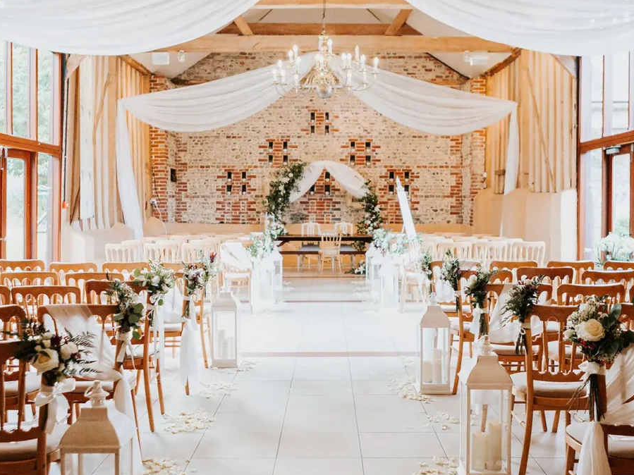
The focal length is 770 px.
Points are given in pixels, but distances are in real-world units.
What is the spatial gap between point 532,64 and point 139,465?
10594 millimetres

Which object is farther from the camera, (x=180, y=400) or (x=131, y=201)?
(x=131, y=201)

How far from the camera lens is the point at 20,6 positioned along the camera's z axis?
592cm

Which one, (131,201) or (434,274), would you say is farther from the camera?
(131,201)

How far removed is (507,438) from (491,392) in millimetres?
225

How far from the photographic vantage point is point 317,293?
11.9m

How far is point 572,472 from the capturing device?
336cm

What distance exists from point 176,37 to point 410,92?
13.5 feet

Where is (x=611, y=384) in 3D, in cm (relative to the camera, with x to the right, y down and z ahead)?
(114, 57, 300)

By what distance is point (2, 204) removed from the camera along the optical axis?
9172mm

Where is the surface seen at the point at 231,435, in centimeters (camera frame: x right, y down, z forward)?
(-51, 117, 453)

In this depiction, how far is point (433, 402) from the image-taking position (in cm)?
530

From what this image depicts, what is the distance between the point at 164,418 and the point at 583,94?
8.16 metres

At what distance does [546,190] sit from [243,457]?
8877mm

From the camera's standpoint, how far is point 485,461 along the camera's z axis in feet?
12.3

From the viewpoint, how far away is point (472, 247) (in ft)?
33.3

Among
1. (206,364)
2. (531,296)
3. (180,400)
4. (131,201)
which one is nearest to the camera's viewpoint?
(531,296)

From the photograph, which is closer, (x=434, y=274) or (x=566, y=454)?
(x=566, y=454)

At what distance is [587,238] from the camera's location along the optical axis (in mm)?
11025

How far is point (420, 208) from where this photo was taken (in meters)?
16.6

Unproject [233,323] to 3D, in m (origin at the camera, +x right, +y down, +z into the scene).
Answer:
(-0.73, 0.75, 6.72)

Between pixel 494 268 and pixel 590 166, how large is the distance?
5545mm

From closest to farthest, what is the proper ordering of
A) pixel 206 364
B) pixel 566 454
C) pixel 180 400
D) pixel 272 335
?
pixel 566 454 → pixel 180 400 → pixel 206 364 → pixel 272 335
